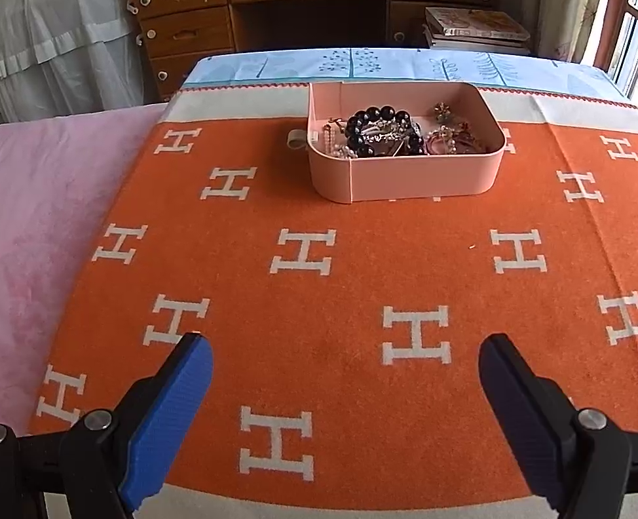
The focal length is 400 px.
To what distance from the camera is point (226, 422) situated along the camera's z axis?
0.24 meters

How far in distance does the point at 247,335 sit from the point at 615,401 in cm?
26.9

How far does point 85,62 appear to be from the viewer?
111.9 cm

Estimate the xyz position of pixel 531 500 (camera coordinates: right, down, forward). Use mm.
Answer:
(125, 152, 190)

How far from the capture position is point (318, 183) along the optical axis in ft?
1.14

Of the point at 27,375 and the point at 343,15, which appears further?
the point at 343,15

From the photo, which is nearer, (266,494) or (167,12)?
(266,494)

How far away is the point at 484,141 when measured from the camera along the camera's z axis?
0.36 m

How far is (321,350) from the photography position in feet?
0.88

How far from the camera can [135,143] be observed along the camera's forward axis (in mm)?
650

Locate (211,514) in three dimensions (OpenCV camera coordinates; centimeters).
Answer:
(-6.8, 15.8, 20.6)

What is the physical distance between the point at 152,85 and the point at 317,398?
151.1 centimetres

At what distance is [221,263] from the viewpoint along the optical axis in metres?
0.32

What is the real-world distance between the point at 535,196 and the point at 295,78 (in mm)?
339

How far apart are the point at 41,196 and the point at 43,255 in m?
0.15

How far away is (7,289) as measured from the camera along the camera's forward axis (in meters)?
0.48

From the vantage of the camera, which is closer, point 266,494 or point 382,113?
point 266,494

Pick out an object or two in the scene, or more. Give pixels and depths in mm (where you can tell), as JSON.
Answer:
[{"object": "black bead bracelet", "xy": [381, 130]}, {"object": "orange blanket", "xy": [358, 270], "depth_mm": 306}, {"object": "pink tray", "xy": [404, 179], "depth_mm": 328}]
